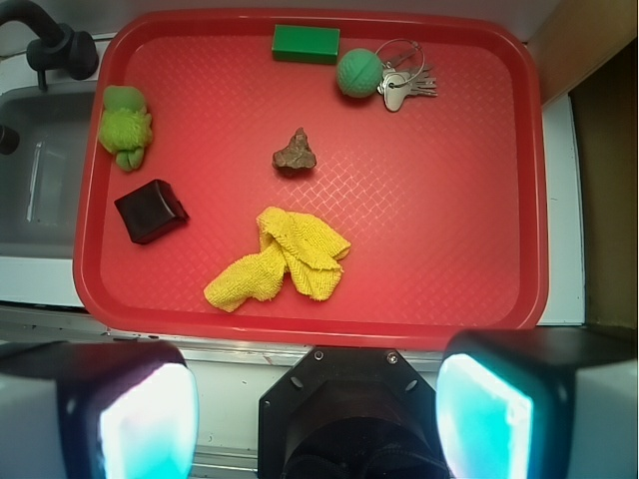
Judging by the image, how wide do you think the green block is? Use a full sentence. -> In reality, the green block is 3.3 centimeters wide.
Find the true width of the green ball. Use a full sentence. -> A gripper closing on the green ball needs an opening of about 3.9 centimeters.
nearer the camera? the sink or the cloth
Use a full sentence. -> Of the sink and the cloth, nearest the camera position is the cloth.
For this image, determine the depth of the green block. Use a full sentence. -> From the lens, the green block is about 29.7 centimeters away.
